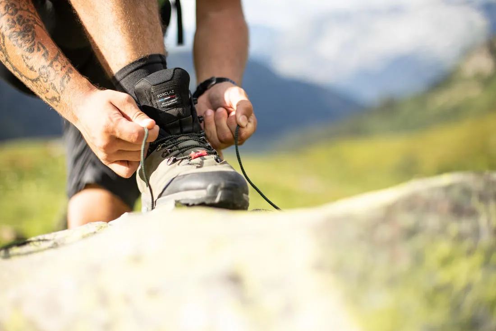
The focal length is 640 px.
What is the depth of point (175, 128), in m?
0.87
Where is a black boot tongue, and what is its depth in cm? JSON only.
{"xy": [167, 100], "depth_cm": 85.6}
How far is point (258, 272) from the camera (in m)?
0.60
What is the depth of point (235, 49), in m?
1.13
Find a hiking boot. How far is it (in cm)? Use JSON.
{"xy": [182, 151], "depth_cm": 84.0}
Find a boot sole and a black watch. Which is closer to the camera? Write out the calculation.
Boot sole: at (209, 198), depth ≈ 76.1 cm
Black watch: at (209, 85), depth ≈ 102.5 cm
Depths: 76.1 < 102.5
Answer: boot sole
